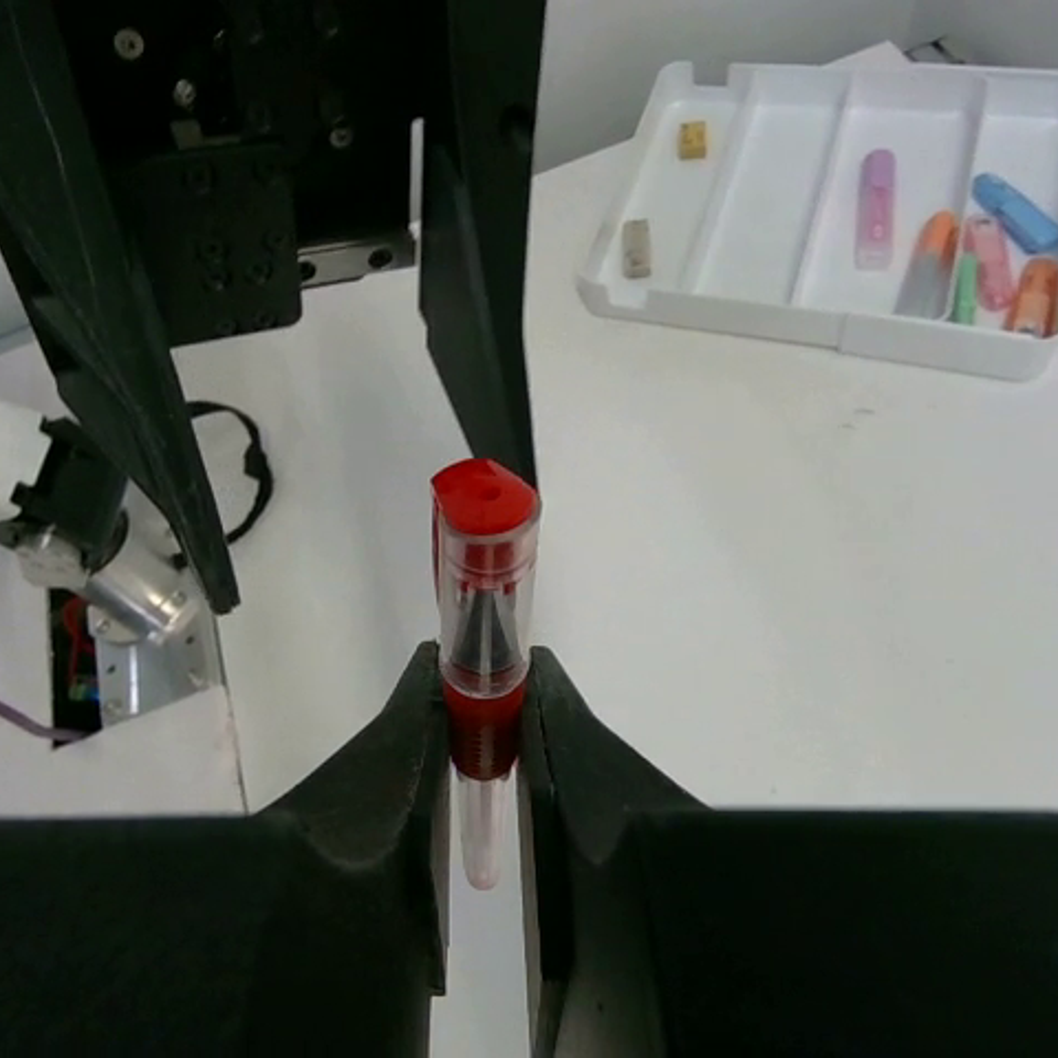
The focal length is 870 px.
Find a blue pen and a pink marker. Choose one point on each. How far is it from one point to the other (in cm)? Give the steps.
Blue pen: at (1023, 219), depth ~ 63.2 cm
Pink marker: at (880, 170), depth ~ 67.6 cm
Offset in the image plane ~ 10.2 cm
Depth offset = 67.6 - 63.2 = 4.4 cm
Straight-line distance = sqrt(offset in the image plane**2 + depth offset**2) = sqrt(10.2**2 + 4.4**2) = 11.1 cm
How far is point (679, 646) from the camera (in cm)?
54.6
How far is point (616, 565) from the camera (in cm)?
58.1
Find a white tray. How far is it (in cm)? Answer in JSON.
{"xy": [748, 221], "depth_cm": 69.6}
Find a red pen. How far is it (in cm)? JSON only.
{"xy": [483, 505], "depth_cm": 8.1}
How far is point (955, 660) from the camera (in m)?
0.510
